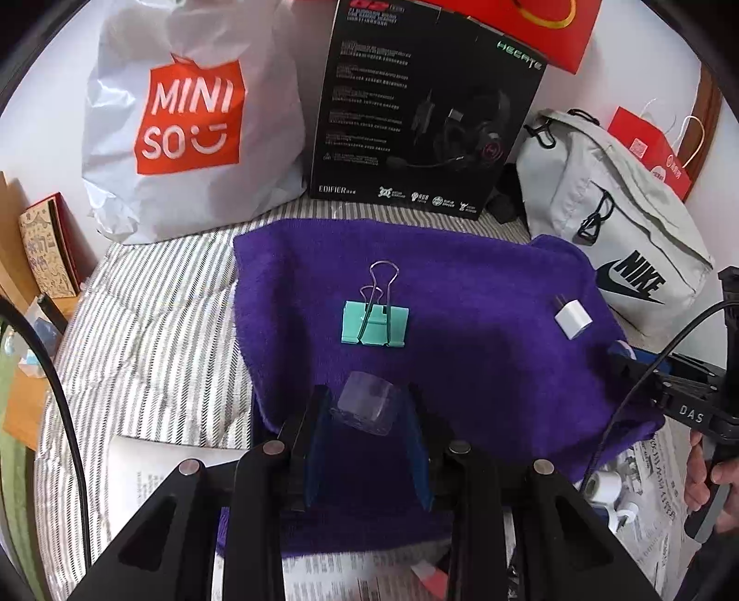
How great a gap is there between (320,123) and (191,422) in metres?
0.264

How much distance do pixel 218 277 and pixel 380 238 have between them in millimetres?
135

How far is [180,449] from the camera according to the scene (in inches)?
4.95

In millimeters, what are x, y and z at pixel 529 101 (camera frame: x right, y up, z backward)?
(171, 228, -192)

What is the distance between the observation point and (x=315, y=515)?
12.1 cm

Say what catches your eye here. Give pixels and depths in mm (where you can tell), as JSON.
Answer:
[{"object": "purple towel", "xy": [462, 370], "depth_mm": 188}, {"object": "Miniso bag", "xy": [184, 119], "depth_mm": 124}, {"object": "white charger plug", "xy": [573, 319], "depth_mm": 216}, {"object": "white Nike bag", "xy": [619, 240]}, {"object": "teal binder clip", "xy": [375, 322], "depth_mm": 181}, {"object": "black headset box", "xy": [426, 106], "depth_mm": 207}]

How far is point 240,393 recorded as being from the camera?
0.158m

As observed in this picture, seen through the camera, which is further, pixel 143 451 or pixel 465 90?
pixel 465 90

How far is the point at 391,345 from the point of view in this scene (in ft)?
0.607

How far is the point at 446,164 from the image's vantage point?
0.263m

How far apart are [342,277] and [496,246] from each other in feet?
0.480

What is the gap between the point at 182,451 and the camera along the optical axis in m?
0.125

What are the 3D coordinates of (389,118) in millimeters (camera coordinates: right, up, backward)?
(23, 191, -217)

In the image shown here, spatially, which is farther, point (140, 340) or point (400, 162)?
point (400, 162)

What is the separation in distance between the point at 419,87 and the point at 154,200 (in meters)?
0.251

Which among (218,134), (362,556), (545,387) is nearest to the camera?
(362,556)

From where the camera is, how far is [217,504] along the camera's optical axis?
0.060 m

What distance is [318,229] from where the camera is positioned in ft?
0.666
